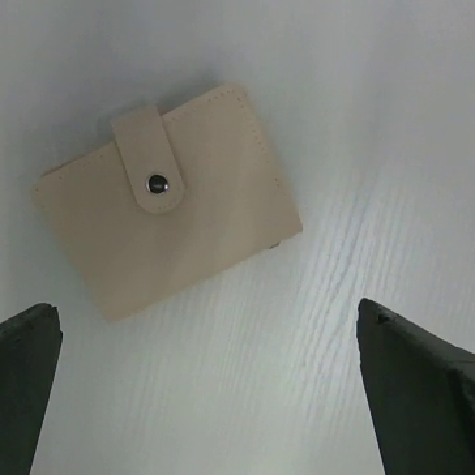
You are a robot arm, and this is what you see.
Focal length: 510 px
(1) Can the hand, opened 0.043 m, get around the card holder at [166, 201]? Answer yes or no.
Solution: No
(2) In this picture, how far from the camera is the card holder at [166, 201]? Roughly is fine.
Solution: It's 0.23 m away.
